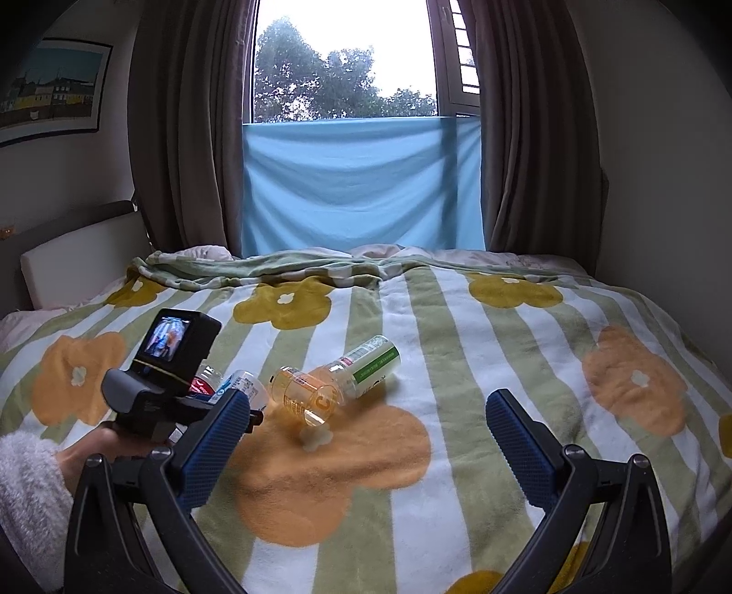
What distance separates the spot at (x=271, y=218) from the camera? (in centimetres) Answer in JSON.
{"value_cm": 117.4}
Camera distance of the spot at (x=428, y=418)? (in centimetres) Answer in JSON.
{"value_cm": 34.8}
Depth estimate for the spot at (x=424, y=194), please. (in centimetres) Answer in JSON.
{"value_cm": 112.8}
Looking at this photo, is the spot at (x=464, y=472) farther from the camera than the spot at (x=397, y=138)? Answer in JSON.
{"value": false}
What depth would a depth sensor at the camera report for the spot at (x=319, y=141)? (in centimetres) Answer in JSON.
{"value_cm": 103.3}
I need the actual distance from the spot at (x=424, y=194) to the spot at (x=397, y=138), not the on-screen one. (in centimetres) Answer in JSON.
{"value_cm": 27.7}
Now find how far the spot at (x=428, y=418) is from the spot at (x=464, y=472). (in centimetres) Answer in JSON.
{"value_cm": 9.7}
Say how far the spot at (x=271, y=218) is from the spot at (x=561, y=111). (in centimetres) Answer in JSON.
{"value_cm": 138.5}
